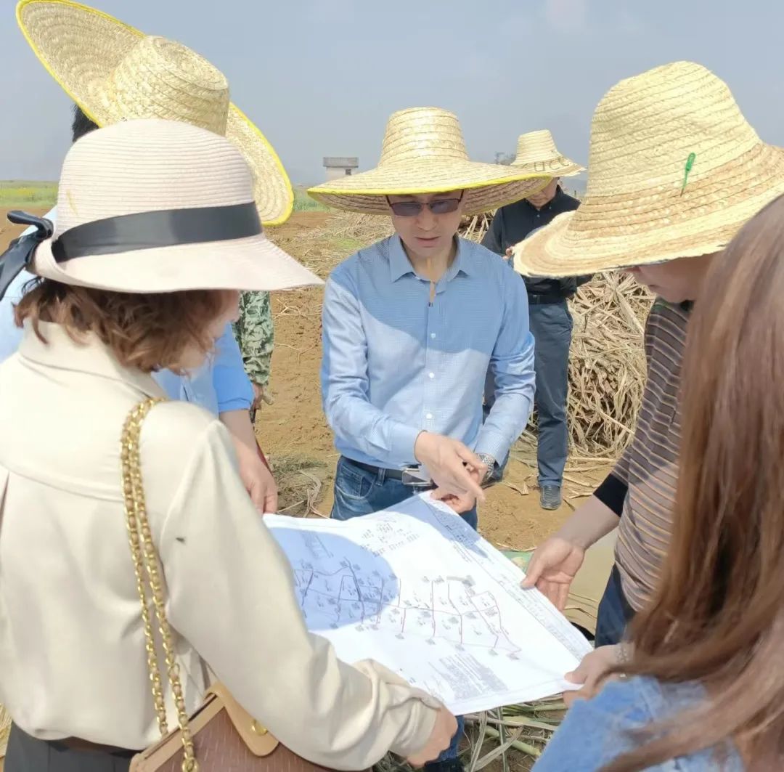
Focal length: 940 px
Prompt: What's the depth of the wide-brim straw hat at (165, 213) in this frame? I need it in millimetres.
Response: 1184 mm

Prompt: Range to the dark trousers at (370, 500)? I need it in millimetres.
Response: 1961 mm

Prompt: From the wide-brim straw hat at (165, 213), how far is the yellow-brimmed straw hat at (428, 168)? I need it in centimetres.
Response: 81.4 cm

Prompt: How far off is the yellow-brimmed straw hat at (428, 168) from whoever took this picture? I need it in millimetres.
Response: 1881 mm

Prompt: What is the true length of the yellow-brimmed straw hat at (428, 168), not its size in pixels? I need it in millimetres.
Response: 503 mm

